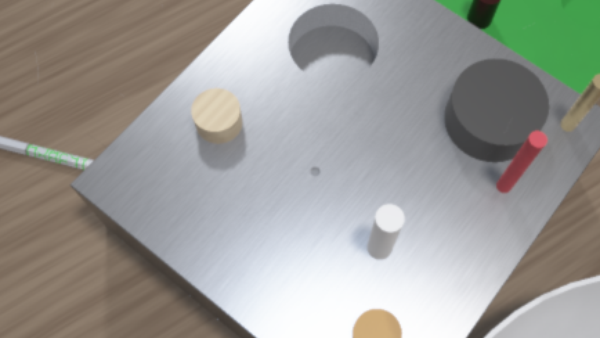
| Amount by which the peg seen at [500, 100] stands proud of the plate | 2.1 cm |
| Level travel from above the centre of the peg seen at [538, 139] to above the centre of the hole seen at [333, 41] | 12.1 cm |
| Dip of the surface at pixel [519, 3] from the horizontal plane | 0 degrees |
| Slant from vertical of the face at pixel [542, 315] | 30 degrees |
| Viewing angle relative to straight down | 23 degrees |
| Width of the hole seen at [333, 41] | 5.0 cm |
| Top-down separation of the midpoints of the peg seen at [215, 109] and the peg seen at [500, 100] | 14.3 cm |
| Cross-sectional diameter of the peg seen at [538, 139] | 0.8 cm |
